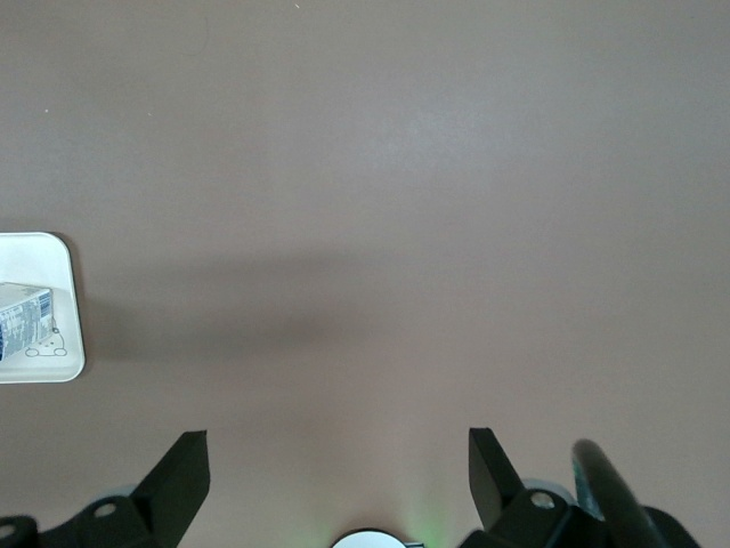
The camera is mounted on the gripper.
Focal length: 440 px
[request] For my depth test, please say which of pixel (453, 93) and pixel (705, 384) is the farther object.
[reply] Pixel (705, 384).
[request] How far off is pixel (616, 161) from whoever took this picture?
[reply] About 605 millimetres.
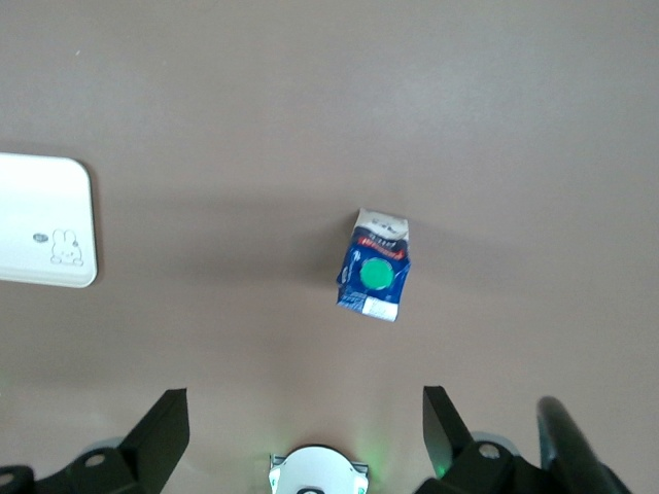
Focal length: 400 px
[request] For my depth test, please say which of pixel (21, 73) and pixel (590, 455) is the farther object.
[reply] Pixel (21, 73).
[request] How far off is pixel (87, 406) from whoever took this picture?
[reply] About 775 millimetres.
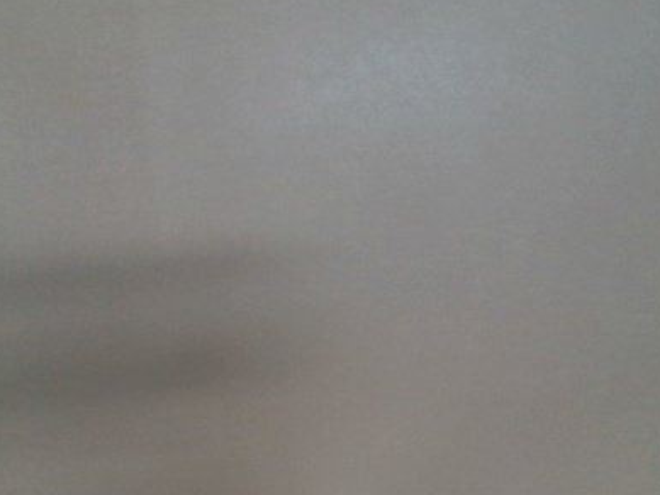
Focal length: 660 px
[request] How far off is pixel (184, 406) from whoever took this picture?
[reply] About 640 millimetres.
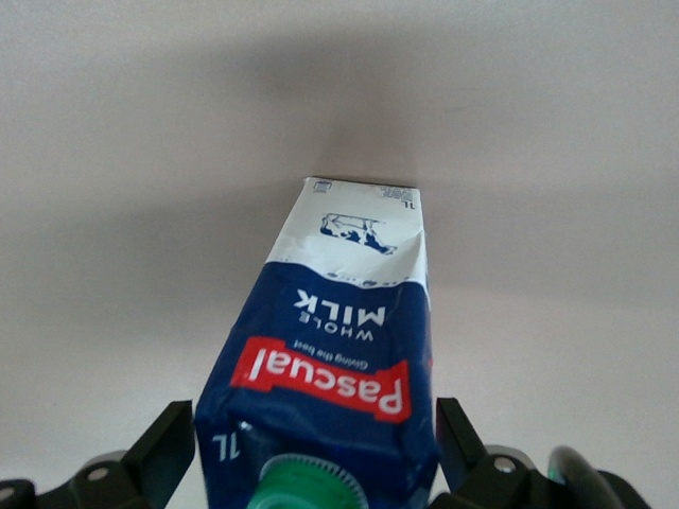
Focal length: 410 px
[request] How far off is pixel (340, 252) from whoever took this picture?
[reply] About 198 millimetres.
